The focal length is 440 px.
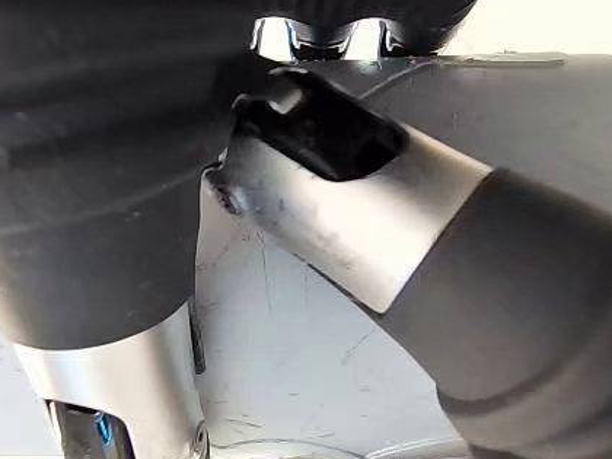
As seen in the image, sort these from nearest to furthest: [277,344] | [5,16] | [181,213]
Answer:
[5,16] → [181,213] → [277,344]

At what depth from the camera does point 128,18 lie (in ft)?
0.145

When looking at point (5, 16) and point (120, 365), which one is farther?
point (120, 365)

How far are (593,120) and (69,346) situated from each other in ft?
0.374

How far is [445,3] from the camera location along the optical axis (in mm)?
85

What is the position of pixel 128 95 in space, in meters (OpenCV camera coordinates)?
(-0.020, -0.015, 0.049)

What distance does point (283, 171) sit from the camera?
68 mm

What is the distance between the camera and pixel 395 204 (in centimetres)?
6.4

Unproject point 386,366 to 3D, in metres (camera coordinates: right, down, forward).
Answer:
(0.018, 0.031, 0.101)

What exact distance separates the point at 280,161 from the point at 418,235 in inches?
0.91

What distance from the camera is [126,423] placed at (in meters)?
0.074

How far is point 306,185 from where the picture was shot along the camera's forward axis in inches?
2.63

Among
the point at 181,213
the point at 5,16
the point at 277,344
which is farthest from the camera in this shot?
the point at 277,344

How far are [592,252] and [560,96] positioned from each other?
0.180 feet

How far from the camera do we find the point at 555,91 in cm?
10.0

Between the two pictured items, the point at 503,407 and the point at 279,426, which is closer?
the point at 503,407

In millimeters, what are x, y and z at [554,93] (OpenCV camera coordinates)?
(53, -29, 100)

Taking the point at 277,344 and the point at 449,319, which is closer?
the point at 449,319

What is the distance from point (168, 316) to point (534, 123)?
86 mm

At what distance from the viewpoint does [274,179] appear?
0.224ft

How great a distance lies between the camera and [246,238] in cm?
8.7

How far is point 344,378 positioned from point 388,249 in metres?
0.048
